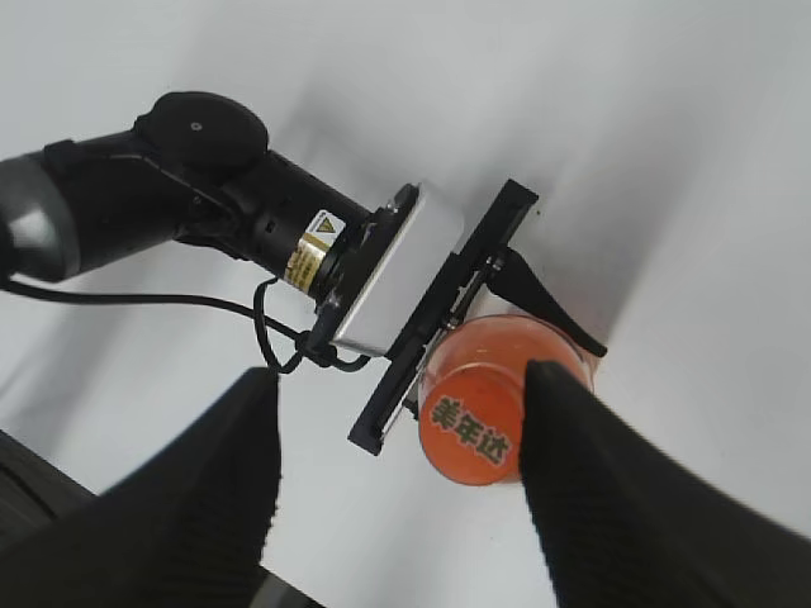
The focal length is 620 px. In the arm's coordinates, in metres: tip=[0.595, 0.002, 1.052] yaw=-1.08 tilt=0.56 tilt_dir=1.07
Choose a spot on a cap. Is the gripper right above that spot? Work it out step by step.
Cap: pixel (475, 424)
Going straight down, the gripper lands at: (478, 369)
Offset right in the image ≈ 0.000 m
Offset up in the image ≈ -0.017 m
Image right, in the arm's axes = (cos(yaw), sin(yaw)) = (cos(-1.08), sin(-1.08)) = (0.471, -0.882)
Image up, in the arm's axes = (-sin(yaw), cos(yaw)) = (0.882, 0.471)
Move = offset right × image right + offset up × image up = 0.000 × (0.471, -0.882) + (-0.017) × (0.882, 0.471) = (-0.015, -0.008) m
Goal = tip + move = (0.595, 0.002) + (-0.015, -0.008) = (0.580, -0.006) m
Length of the move = √((-0.015)² + (-0.008)²) = 0.017 m
Lined up (within 0.02 m)? 0.017 < 0.02, so yes
